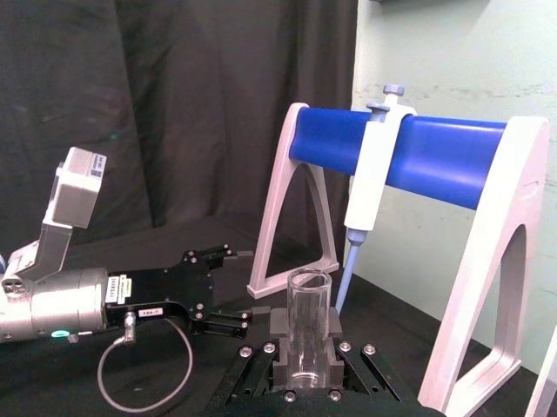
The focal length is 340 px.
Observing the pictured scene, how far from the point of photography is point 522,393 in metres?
0.363

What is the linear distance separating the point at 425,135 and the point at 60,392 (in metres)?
0.446

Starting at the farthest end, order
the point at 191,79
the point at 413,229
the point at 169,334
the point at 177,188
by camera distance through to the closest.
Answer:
1. the point at 413,229
2. the point at 177,188
3. the point at 191,79
4. the point at 169,334

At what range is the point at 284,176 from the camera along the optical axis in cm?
48.0

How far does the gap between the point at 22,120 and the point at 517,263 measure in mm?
716

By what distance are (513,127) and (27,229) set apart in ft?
2.430

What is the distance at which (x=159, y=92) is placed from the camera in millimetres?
673

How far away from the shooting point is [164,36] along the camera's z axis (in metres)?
0.643

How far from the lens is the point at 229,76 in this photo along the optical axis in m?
0.727

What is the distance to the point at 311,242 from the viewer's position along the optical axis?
3.191 feet

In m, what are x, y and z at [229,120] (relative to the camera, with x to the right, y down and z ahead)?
(-0.108, -0.198, 0.763)

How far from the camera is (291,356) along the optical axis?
0.458 feet

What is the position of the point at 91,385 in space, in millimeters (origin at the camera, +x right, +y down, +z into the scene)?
(-199, 189, 364)

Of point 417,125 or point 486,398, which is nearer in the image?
point 417,125

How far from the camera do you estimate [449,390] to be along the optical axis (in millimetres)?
282

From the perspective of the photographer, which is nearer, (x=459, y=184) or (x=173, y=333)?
(x=459, y=184)

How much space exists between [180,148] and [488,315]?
0.753 m

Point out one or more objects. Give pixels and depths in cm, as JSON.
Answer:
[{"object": "test tube", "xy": [311, 324], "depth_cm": 13.7}]
